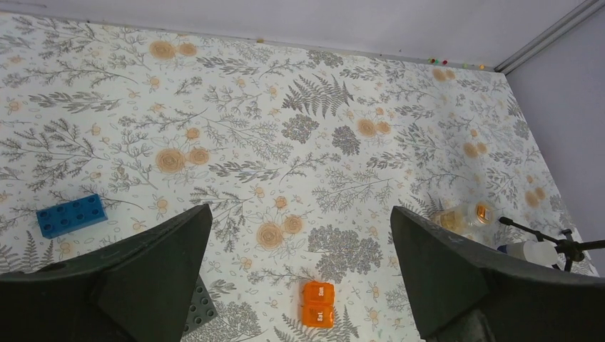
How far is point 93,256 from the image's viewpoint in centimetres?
8.4

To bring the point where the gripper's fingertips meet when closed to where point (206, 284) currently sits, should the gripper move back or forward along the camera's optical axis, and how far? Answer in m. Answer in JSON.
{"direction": "forward", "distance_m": 0.253}

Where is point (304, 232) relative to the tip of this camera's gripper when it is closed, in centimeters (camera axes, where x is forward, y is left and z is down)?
(32.7, -0.3, 7.2)

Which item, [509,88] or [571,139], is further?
[509,88]

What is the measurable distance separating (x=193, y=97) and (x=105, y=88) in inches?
4.93

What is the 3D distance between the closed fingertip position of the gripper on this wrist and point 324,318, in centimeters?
32.0

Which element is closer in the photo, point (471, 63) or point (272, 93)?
point (272, 93)

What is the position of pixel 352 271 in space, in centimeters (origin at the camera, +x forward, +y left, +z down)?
(47.9, -7.6, 15.2)

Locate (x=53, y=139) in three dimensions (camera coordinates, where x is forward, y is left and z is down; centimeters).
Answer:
(40.5, 33.5, -4.7)

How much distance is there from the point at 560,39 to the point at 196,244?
38.53 inches

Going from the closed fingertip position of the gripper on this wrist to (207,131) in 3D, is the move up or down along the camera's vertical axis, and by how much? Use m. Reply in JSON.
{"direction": "up", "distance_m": 0.086}

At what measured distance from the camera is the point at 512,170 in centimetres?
70.4

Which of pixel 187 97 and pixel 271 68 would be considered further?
pixel 271 68

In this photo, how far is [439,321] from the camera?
0.10 meters

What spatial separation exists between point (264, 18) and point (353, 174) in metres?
0.33

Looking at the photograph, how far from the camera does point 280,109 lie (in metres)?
0.55

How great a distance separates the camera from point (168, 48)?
516 millimetres

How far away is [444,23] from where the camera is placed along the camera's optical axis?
66.0 centimetres

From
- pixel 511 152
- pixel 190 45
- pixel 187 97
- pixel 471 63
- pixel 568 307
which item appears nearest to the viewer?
pixel 568 307

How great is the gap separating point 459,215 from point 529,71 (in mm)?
570

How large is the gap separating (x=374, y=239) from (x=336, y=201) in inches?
3.49

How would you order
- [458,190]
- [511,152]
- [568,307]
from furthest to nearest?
[511,152] → [458,190] → [568,307]

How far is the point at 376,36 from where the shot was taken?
0.66 meters

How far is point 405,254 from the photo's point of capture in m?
0.13

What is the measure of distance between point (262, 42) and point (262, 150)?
245mm

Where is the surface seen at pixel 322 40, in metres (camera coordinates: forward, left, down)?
(0.635, -0.038, -0.279)

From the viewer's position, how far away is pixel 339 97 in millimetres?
604
